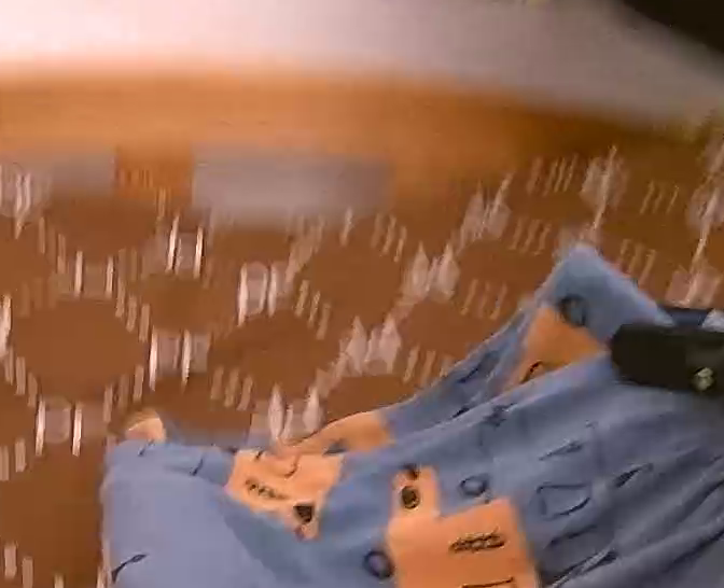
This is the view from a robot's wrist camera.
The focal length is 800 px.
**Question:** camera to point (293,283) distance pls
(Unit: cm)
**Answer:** around 44.6 cm

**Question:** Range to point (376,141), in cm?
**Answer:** around 54.8 cm

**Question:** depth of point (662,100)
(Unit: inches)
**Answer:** around 28.5 in

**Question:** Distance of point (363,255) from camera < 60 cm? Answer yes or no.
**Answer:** yes

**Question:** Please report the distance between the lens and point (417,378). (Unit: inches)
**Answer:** around 15.2 in

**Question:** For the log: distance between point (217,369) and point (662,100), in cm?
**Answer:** around 55.1 cm

